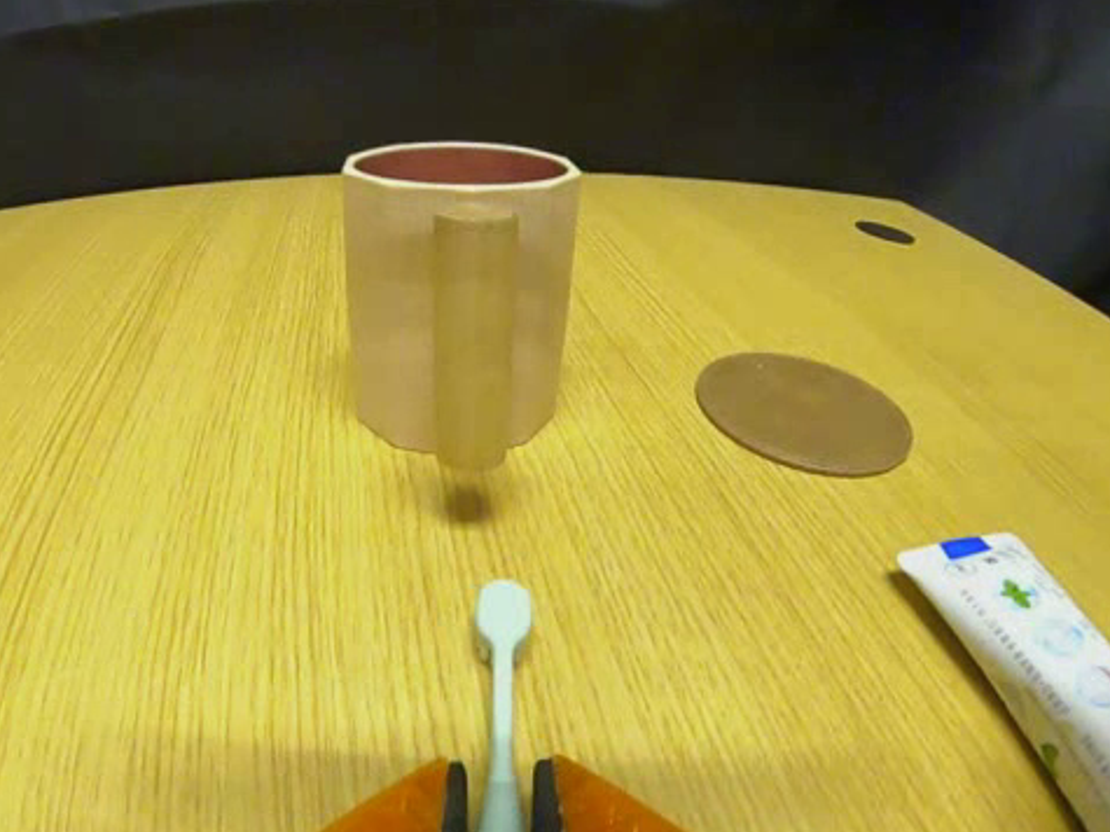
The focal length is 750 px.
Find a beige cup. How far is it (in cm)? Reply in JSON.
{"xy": [454, 204], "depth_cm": 19.3}
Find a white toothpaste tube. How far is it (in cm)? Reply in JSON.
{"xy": [1027, 653], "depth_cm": 16.5}
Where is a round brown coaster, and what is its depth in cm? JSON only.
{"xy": [798, 407], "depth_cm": 29.3}
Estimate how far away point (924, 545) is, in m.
0.23
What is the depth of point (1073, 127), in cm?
55.3
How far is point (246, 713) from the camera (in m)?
0.16
